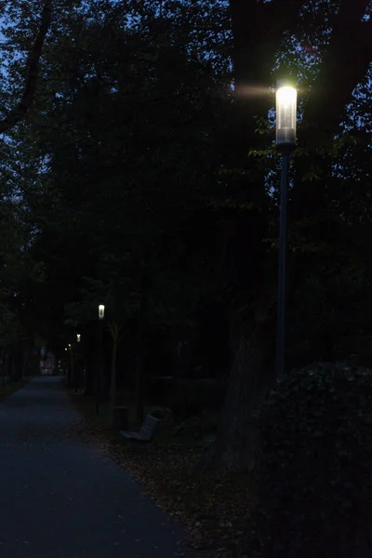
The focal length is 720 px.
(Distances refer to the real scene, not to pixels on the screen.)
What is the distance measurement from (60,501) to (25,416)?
17401 millimetres

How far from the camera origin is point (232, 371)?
36.2ft

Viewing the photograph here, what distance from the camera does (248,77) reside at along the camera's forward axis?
9.78 m

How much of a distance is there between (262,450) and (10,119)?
9084mm

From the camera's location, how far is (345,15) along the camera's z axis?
9.42 m

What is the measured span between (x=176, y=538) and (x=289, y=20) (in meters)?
7.10

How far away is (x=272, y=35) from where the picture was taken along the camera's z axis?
1015 cm

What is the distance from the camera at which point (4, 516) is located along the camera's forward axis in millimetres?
7977

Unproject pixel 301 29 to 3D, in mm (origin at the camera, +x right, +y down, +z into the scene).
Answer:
(1683, -3630, 10531)

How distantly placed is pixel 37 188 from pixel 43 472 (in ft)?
20.3

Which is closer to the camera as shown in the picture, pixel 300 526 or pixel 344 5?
pixel 300 526

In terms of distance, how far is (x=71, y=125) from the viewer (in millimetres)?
11250

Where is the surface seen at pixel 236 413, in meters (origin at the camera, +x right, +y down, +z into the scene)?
(0.75, 1.99, 10.70)

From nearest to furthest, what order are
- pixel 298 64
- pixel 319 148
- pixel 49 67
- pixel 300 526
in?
pixel 300 526
pixel 319 148
pixel 298 64
pixel 49 67

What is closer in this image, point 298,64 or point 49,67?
point 298,64

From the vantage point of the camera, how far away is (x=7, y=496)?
9242mm

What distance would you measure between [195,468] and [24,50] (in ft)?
26.5

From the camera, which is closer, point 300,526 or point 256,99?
point 300,526

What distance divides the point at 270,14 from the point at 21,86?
5.54m

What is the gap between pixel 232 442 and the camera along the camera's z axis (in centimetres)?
1062

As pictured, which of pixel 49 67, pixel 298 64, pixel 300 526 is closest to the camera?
pixel 300 526

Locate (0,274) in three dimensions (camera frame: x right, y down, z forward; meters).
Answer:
(-7.43, -0.17, 29.00)

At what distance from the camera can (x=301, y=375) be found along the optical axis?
5.41 m
